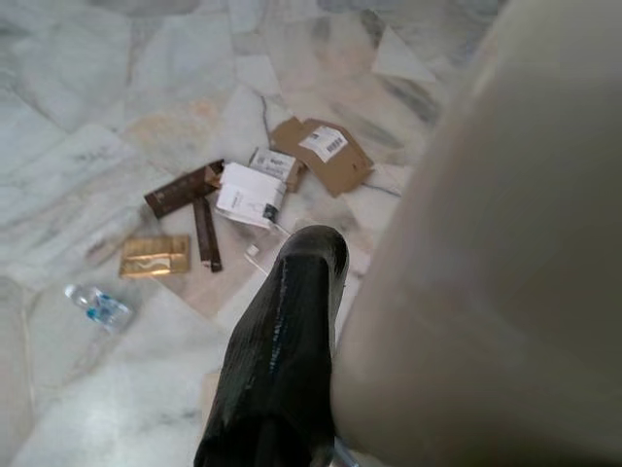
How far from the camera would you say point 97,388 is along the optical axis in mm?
699

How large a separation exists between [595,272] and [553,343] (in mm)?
15

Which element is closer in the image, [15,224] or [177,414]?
[177,414]

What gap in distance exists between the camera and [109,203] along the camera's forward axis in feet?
2.920

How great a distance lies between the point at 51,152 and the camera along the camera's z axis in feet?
3.130

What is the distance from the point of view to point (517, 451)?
7.4 centimetres

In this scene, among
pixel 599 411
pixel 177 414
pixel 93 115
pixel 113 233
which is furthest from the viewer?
pixel 93 115

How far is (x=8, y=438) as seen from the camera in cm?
65.8

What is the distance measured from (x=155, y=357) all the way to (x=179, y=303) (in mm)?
110

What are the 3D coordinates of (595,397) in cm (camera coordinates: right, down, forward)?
(5.1, 3.1, 7.2)

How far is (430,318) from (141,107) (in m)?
1.139

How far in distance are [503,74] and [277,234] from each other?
802 mm

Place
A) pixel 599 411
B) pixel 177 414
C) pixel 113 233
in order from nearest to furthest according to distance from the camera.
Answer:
pixel 599 411 → pixel 177 414 → pixel 113 233

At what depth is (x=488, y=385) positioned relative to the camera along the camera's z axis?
7.6 cm

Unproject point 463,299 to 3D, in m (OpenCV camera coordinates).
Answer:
(0.029, 0.014, 0.077)

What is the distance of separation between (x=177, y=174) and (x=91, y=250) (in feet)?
0.835

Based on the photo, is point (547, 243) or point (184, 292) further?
point (184, 292)

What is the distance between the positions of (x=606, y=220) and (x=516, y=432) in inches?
1.69

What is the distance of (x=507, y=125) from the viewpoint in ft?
0.269

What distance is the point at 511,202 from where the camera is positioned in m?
0.075

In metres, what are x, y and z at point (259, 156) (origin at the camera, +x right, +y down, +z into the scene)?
(-0.132, -0.176, 0.937)

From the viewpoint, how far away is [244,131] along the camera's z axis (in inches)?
40.42

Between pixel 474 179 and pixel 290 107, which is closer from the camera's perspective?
pixel 474 179
